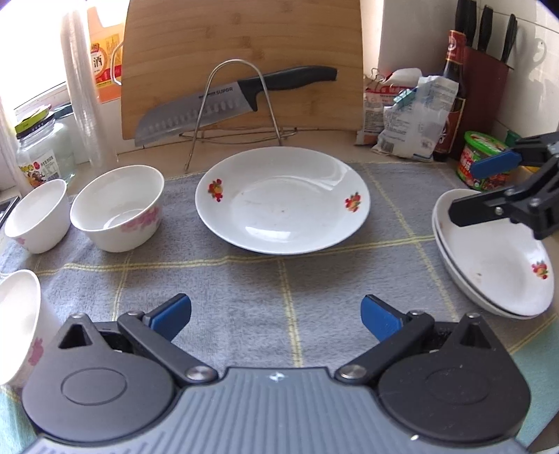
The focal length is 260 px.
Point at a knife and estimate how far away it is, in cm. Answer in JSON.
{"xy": [231, 100], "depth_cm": 30.4}
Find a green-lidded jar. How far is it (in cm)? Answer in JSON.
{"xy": [480, 145], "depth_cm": 28.8}
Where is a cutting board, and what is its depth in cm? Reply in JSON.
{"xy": [175, 41], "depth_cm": 26.9}
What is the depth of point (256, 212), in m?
0.275
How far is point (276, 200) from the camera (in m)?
0.289
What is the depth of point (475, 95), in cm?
30.9
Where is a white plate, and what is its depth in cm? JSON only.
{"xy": [270, 199], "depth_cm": 29.0}
